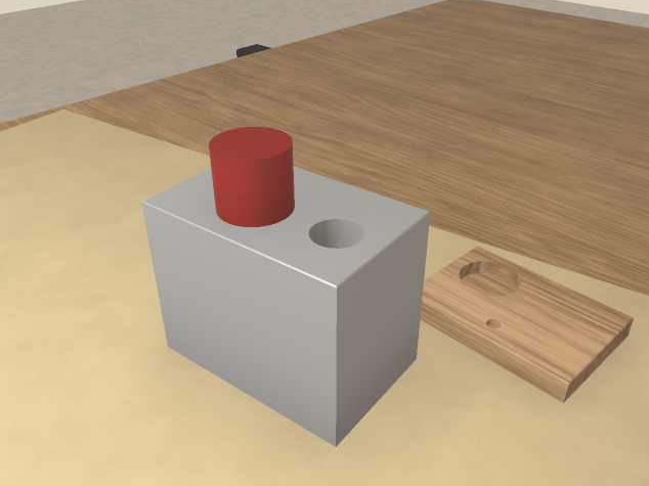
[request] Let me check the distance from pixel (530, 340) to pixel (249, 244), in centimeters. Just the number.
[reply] 13.8
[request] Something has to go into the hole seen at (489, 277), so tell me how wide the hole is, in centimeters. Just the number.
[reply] 3.1
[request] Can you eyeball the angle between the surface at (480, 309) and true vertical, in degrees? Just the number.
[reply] 90
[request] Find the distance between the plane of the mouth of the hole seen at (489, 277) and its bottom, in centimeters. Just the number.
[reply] 0.8
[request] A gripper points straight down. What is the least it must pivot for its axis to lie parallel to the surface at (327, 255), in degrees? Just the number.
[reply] 90
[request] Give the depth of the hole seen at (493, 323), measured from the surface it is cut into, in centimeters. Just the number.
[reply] 0.3
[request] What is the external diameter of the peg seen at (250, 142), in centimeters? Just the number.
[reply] 3.1
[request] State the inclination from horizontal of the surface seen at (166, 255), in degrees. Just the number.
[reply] 90
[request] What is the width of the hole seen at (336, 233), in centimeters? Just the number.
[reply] 2.1
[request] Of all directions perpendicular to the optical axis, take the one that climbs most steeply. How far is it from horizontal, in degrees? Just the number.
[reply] 58
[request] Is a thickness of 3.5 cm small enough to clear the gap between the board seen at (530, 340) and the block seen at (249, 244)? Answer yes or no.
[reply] no
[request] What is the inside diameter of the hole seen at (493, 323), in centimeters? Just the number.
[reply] 0.7
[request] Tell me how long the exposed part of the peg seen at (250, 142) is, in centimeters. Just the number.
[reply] 2.8
